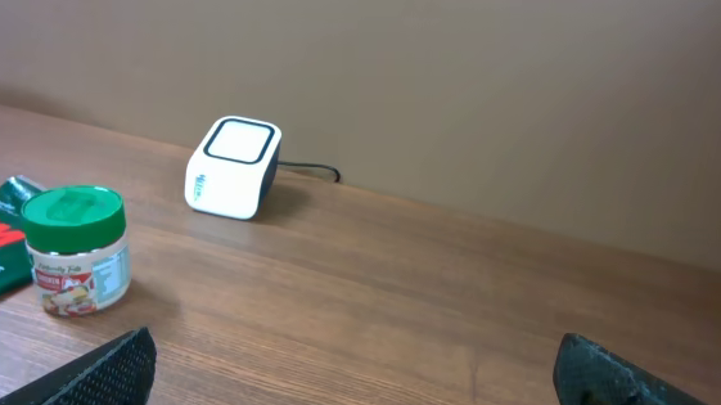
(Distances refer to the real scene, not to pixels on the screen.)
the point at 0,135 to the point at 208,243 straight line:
40.3 centimetres.
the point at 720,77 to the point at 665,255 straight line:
24.9 centimetres.
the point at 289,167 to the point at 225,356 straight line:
38.1 centimetres.
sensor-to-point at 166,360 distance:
30.1 centimetres.
